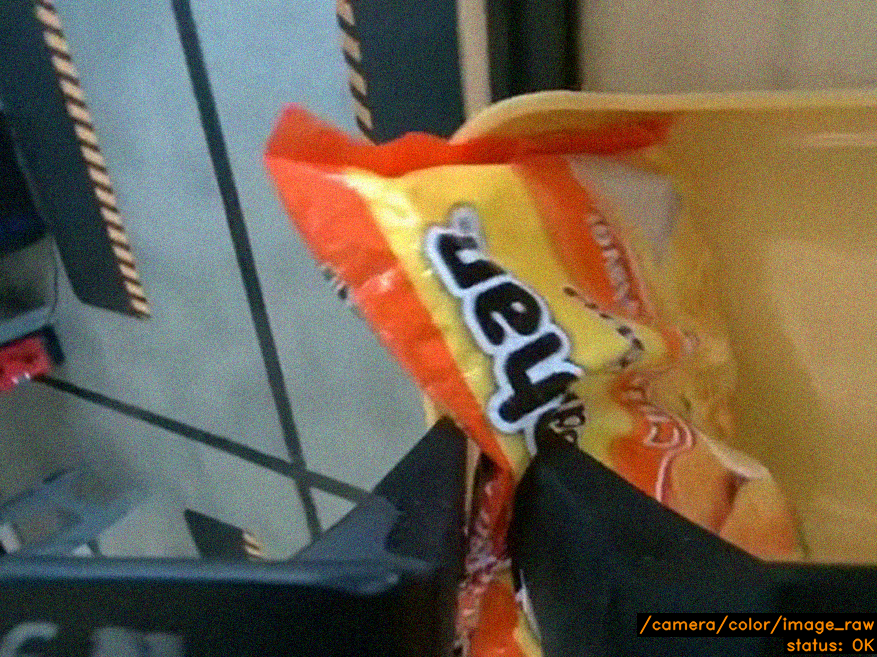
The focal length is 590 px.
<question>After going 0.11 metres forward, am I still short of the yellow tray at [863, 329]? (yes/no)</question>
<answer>no</answer>
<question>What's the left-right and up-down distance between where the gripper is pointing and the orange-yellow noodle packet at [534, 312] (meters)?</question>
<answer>right: 0.006 metres / up: 0.027 metres</answer>
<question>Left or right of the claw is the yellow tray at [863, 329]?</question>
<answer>right</answer>
